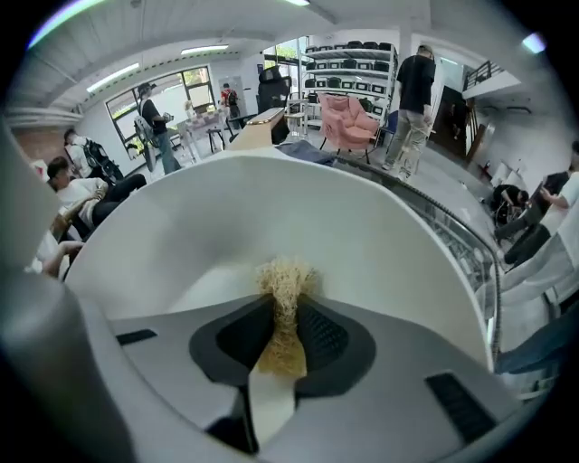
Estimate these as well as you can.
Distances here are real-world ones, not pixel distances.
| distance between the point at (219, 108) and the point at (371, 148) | 274.7 cm |
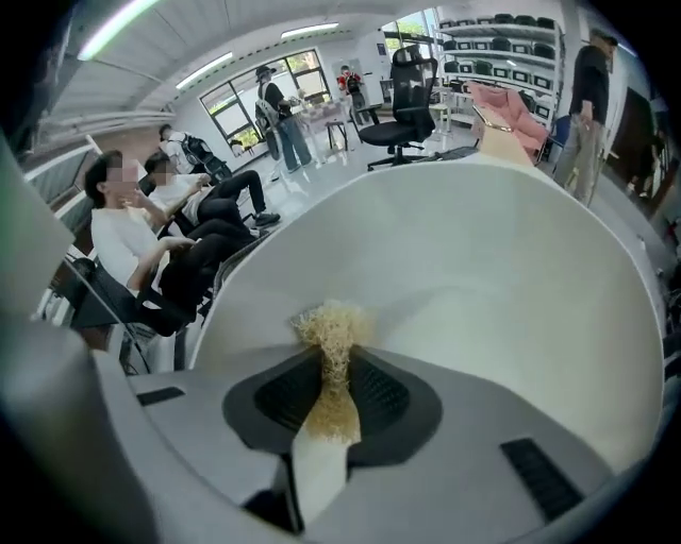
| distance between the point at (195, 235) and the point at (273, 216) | 84.7 cm |
